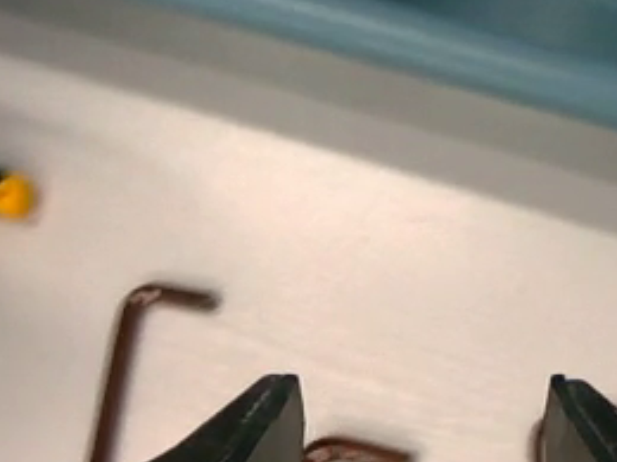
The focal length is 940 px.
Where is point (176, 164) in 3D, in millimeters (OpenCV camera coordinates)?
(-55, -28, 407)

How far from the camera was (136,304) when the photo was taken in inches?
15.77

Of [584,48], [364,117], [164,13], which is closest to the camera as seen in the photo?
[584,48]

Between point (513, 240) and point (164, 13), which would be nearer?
point (513, 240)

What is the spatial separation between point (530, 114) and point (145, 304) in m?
0.176

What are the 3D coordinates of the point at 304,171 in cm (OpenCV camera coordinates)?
(-0.1, -2.4, 39.1)

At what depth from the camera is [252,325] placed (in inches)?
15.25

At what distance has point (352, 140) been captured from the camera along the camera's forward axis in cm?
38.7

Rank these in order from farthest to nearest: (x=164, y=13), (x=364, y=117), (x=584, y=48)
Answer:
(x=164, y=13)
(x=364, y=117)
(x=584, y=48)

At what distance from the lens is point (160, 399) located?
1.294 ft

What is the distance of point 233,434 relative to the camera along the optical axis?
116 mm

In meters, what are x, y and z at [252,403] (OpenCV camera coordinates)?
(-0.008, 0.024, 0.131)

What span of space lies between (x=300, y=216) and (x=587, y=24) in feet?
0.451

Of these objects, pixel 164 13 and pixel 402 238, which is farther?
pixel 164 13

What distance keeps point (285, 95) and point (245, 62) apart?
2.4 cm

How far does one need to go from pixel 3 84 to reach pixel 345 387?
8.14 inches

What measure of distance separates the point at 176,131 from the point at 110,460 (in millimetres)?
141

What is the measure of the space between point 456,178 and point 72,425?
191 mm

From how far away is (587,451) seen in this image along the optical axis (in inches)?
4.19

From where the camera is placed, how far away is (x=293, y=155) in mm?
393

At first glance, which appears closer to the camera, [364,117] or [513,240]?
[513,240]

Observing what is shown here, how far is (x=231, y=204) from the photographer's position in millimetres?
398

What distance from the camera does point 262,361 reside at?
384mm
